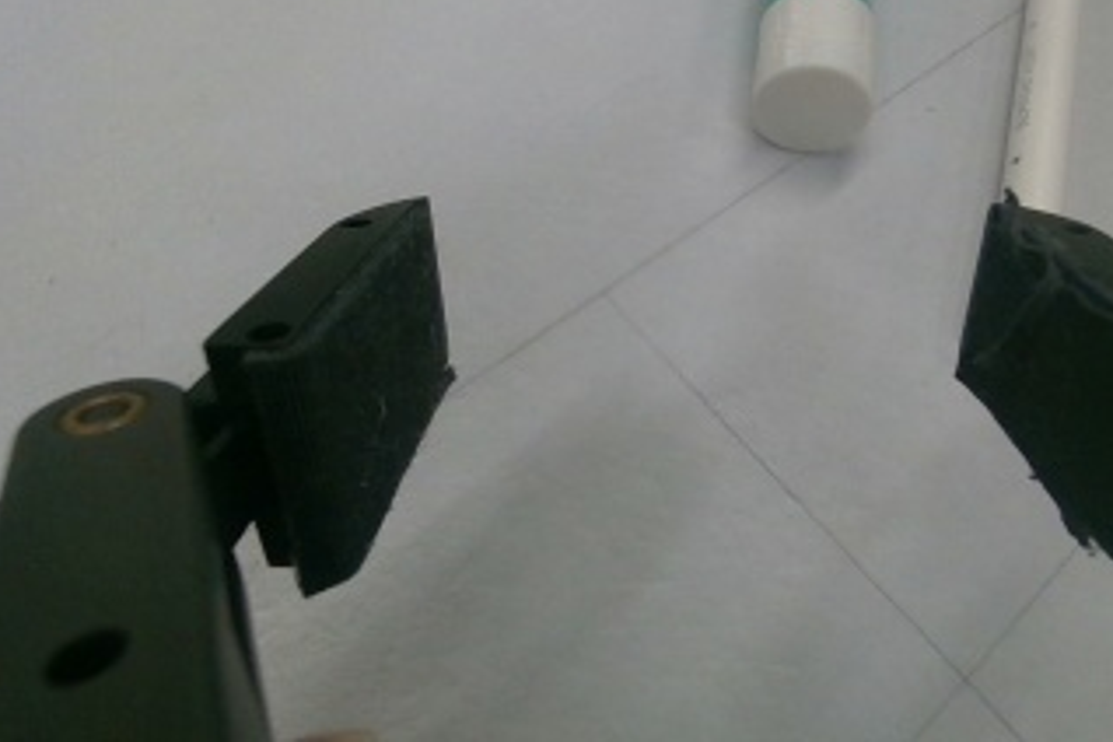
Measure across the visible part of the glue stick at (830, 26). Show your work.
True size ≈ 2.3 cm
Endpoints: (761, 26), (869, 26)
Size in the image = 869 − 761 = 108 px
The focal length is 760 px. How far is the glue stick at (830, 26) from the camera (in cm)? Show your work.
Distance = focal length × true size ÷ size in the image = 760 × 2.3 ÷ 108 = 16.2 cm
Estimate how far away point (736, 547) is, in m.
0.128
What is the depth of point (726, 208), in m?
0.164
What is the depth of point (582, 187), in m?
0.164
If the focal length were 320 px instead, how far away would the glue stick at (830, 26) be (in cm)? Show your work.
Distance = focal length × true size ÷ size in the image = 320 × 2.3 ÷ 108 = 6.8 cm
